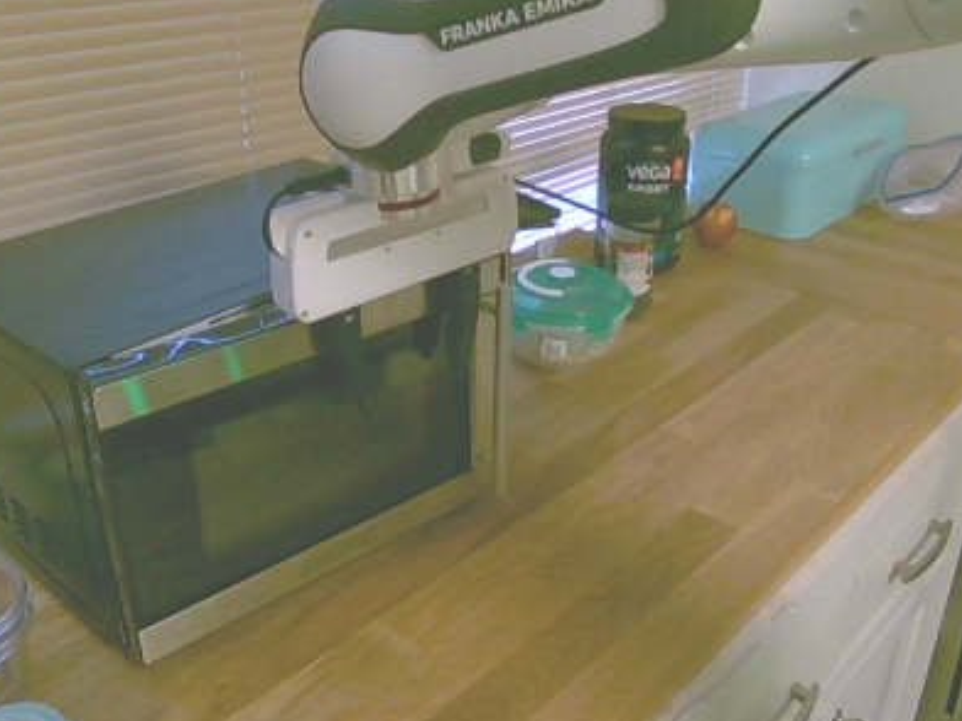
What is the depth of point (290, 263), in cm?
64.8
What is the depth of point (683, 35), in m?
0.42
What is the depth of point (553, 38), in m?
0.45
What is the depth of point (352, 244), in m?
0.67
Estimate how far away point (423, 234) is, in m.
0.70
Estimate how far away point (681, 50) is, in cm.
42.1
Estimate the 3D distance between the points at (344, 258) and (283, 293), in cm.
4.8
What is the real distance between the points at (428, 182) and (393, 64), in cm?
17.3
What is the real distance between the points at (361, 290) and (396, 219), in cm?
5.5
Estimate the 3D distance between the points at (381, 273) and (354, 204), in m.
0.06
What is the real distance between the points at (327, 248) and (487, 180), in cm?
13.3
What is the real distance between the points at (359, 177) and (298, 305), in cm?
9.5
